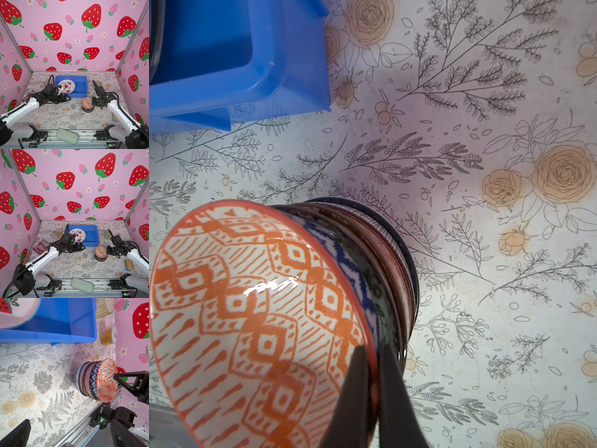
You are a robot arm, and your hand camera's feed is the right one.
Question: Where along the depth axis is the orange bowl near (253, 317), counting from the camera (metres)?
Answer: 0.153 metres

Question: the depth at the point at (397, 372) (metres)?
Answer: 0.079 metres

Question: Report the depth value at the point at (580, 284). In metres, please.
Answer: 0.185 metres

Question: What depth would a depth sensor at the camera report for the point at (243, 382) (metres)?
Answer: 0.142 metres

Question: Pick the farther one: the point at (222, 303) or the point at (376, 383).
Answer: the point at (222, 303)

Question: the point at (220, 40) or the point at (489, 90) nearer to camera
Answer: the point at (489, 90)

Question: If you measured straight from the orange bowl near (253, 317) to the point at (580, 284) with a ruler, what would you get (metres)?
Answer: 0.227 metres

